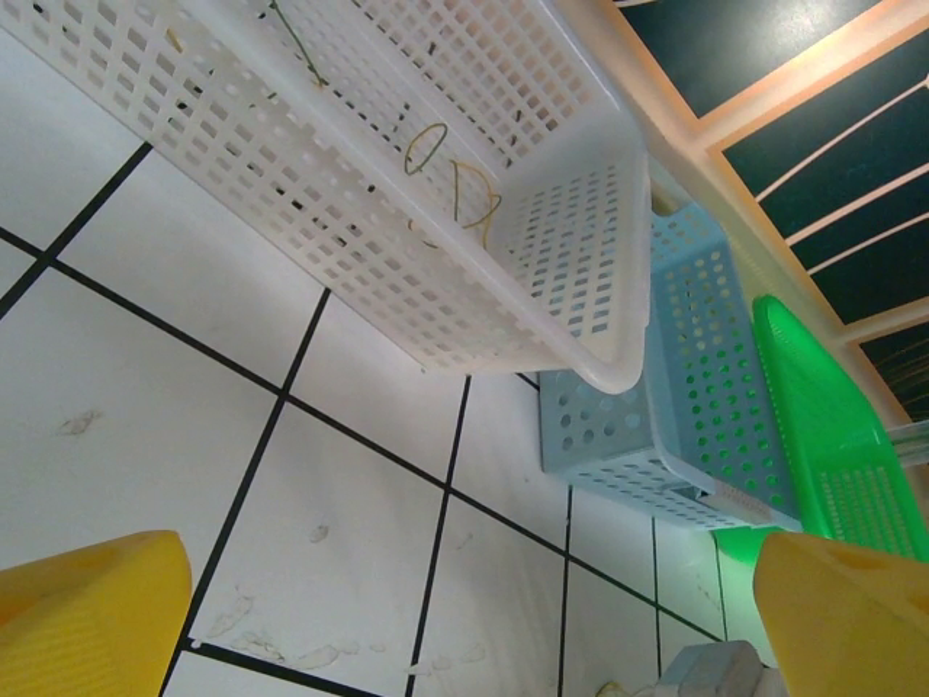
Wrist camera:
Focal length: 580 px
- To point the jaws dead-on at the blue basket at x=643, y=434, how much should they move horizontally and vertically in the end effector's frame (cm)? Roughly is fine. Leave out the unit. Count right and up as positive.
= [9, -10]
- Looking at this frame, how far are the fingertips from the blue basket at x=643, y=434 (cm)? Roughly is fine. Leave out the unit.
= 23
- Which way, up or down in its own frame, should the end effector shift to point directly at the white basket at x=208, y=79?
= up
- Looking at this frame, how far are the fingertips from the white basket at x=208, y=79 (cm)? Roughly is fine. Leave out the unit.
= 19
